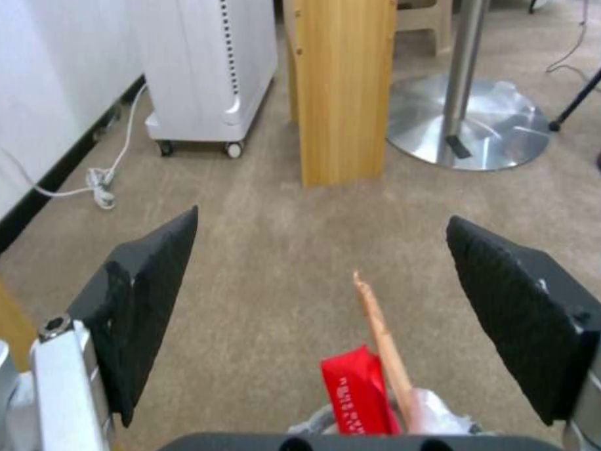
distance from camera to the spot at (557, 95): 107.2 centimeters
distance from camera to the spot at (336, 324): 62.9 centimeters
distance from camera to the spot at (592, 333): 6.6 centimeters
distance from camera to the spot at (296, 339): 61.7 centimeters
